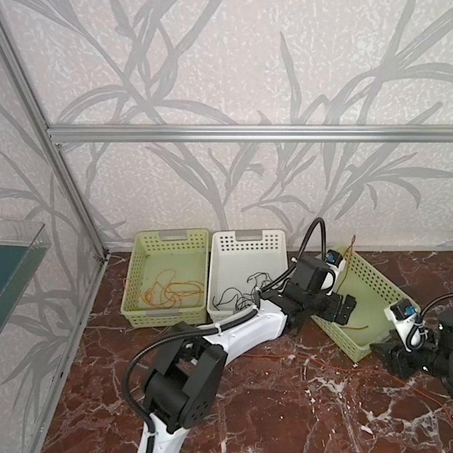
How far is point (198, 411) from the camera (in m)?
0.564
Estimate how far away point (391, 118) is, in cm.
96.4
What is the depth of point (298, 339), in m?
1.038
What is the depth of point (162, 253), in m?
1.223
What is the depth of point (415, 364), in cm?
74.5
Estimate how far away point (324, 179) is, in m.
1.098
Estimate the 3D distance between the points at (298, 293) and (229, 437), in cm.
36.5
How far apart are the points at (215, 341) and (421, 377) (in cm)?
60.8
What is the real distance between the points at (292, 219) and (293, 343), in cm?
38.8
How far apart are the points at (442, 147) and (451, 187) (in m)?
0.134
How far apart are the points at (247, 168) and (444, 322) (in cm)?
65.6
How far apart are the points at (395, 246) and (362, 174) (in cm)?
30.0
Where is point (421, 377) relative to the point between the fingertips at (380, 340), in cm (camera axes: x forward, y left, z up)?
11.5, -12.9, -10.6
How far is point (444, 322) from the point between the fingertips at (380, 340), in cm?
20.4
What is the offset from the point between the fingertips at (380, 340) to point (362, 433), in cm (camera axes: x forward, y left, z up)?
2.9, 3.1, -20.9
